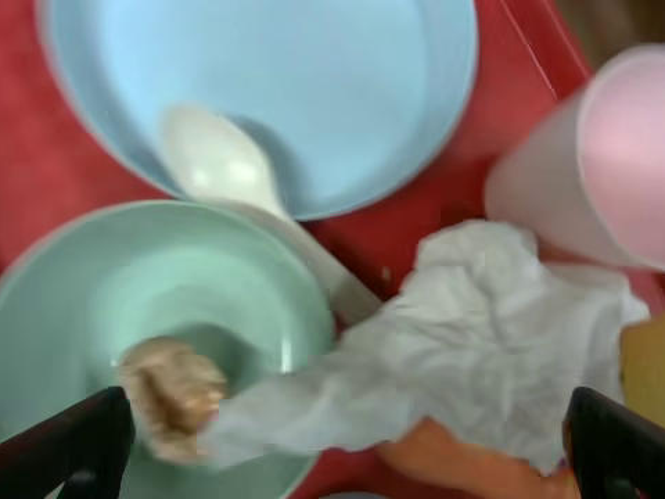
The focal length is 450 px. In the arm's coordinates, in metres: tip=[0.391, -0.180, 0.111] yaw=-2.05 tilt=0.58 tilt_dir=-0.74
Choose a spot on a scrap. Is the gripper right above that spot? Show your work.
Scrap: at (169, 395)
Spot straight below the gripper: (331, 383)
Offset right in the picture ≈ -0.055 m
Offset up in the picture ≈ -0.015 m
Picture right, in the arm's axes = (cos(yaw), sin(yaw)) = (cos(-2.05), sin(-2.05)) = (-0.461, -0.887)
Picture up, in the arm's axes = (-sin(yaw), cos(yaw)) = (0.887, -0.461)
Move = offset right * picture right + offset up * picture up = -0.055 * (-0.461, -0.887) + (-0.015) * (0.887, -0.461) = (0.012, 0.056) m
Target = tip + move = (0.391, -0.180) + (0.012, 0.056) = (0.403, -0.124) m
Length of the move = sqrt(0.012^2 + 0.056^2) = 0.057 m
Lined up (within 0.02 m)? 0.057 >= 0.02, so no
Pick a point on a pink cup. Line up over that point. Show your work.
Pink cup: at (664, 146)
Spot straight below the gripper: (331, 383)
Offset right in the picture ≈ 0.120 m
Offset up in the picture ≈ 0.078 m
Picture right, in the arm's axes = (cos(yaw), sin(yaw)) = (cos(-2.05), sin(-2.05)) = (-0.461, -0.887)
Picture up, in the arm's axes = (-sin(yaw), cos(yaw)) = (0.887, -0.461)
Move = offset right * picture right + offset up * picture up = 0.120 * (-0.461, -0.887) + 0.078 * (0.887, -0.461) = (0.014, -0.142) m
Target = tip + move = (0.391, -0.180) + (0.014, -0.142) = (0.405, -0.322) m
Length of the move = sqrt(0.014^2 + (-0.142)^2) = 0.143 m
Lined up before moving (within 0.02 m)? 0.143 >= 0.02, so no
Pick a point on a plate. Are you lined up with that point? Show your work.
Plate: at (323, 69)
Spot straight below the gripper: (331, 383)
Offset right in the picture ≈ 0.004 m
Offset up in the picture ≈ 0.133 m
Picture right, in the arm's axes = (cos(yaw), sin(yaw)) = (cos(-2.05), sin(-2.05)) = (-0.461, -0.887)
Picture up, in the arm's axes = (-sin(yaw), cos(yaw)) = (0.887, -0.461)
Move = offset right * picture right + offset up * picture up = 0.004 * (-0.461, -0.887) + 0.133 * (0.887, -0.461) = (0.116, -0.065) m
Target = tip + move = (0.391, -0.180) + (0.116, -0.065) = (0.507, -0.245) m
Length of the move = sqrt(0.116^2 + (-0.065)^2) = 0.133 m
Lined up (within 0.02 m)? 0.133 >= 0.02, so no
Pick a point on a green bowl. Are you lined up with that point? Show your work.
Green bowl: at (74, 319)
Spot straight below the gripper: (331, 383)
Offset right in the picture ≈ -0.094 m
Offset up in the picture ≈ 0.013 m
Picture right, in the arm's axes = (cos(yaw), sin(yaw)) = (cos(-2.05), sin(-2.05)) = (-0.461, -0.887)
Picture up, in the arm's axes = (-sin(yaw), cos(yaw)) = (0.887, -0.461)
Move = offset right * picture right + offset up * picture up = -0.094 * (-0.461, -0.887) + 0.013 * (0.887, -0.461) = (0.055, 0.077) m
Target = tip + move = (0.391, -0.180) + (0.055, 0.077) = (0.446, -0.103) m
Length of the move = sqrt(0.055^2 + 0.077^2) = 0.095 m
Lined up (within 0.02 m)? 0.095 >= 0.02, so no
